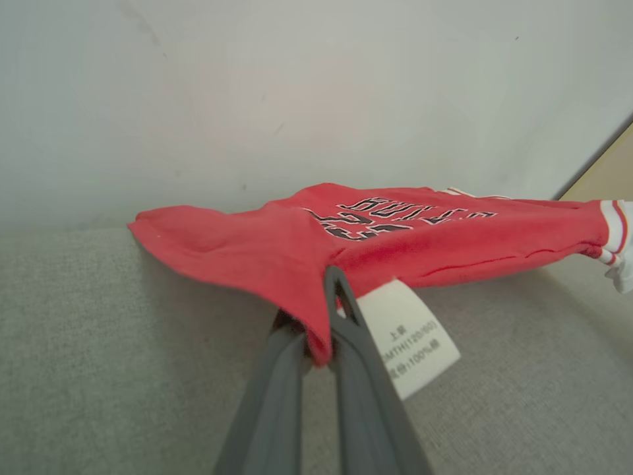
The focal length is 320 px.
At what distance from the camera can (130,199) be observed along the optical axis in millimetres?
370

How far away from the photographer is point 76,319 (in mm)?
152

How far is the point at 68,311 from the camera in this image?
15.4 centimetres

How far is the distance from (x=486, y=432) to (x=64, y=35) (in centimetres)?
39.6

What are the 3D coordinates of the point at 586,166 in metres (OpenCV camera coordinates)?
(1.007, -0.264, 1.187)

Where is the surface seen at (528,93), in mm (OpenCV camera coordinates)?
(429, -292, 642)

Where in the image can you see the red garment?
(449,238)

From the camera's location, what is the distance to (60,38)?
238mm

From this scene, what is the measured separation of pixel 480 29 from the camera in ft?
1.51

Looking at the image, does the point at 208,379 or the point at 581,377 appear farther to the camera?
the point at 581,377

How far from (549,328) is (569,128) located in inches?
34.33

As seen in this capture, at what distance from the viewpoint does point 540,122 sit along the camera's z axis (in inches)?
29.82

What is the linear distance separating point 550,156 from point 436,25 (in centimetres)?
74.3

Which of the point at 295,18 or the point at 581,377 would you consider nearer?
the point at 581,377

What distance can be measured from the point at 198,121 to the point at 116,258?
21.3 cm

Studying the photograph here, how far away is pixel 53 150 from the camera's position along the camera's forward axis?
0.957 ft

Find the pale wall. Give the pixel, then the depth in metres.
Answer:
(218, 98), 0.340 metres

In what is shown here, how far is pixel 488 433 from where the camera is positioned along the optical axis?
174 millimetres

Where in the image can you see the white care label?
(409, 336)
